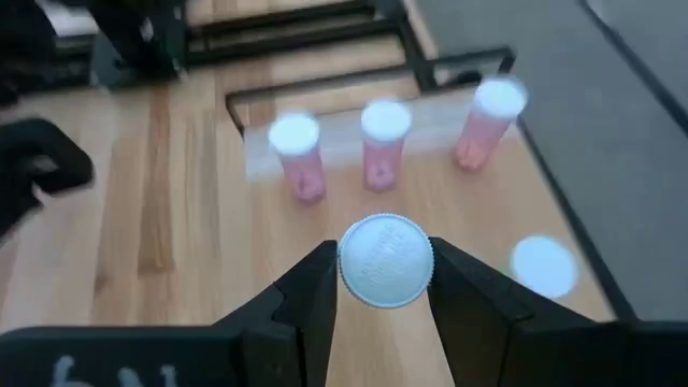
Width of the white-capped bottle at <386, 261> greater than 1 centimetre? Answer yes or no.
Yes.
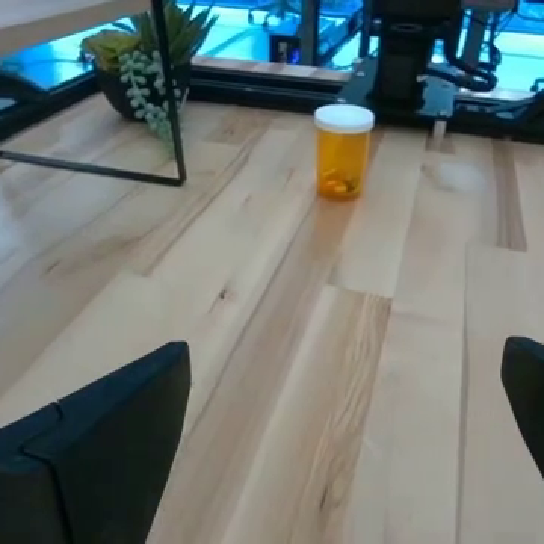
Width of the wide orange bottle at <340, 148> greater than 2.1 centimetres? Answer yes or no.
Yes.
